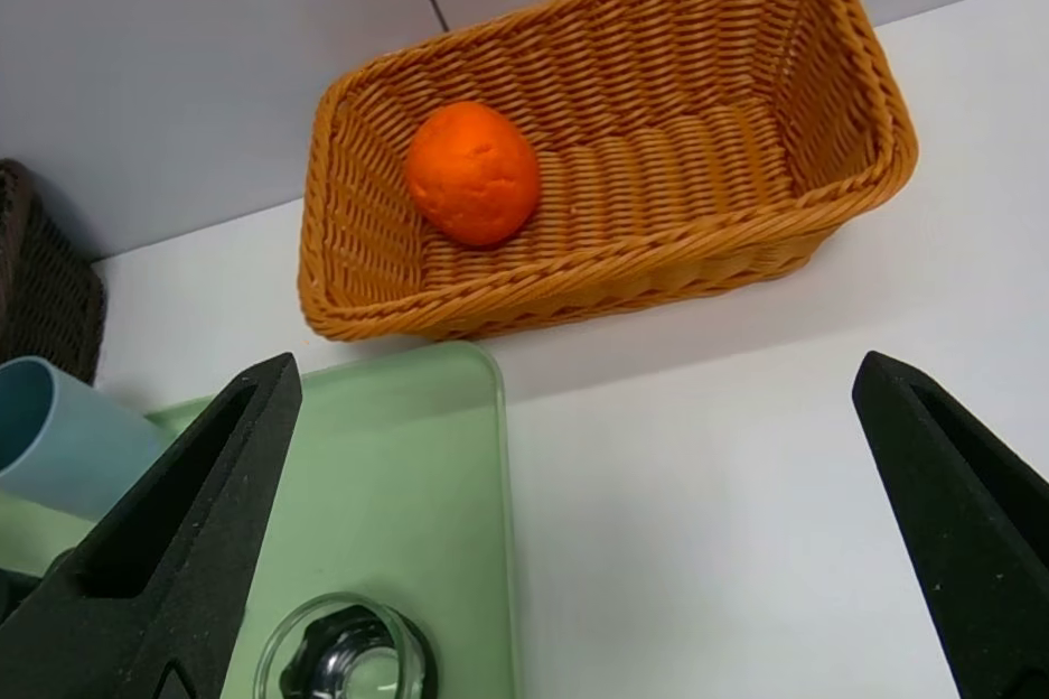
- Nudge the orange at (474, 169) a little leftward in the picture: are the teal cup and the orange at (474, 169) then closer together or further apart?
- Closer together.
- Suppose the camera were aimed squarely at the teal cup. Which way, right or left, should it pan to center the orange at (474, 169)?
- Right.
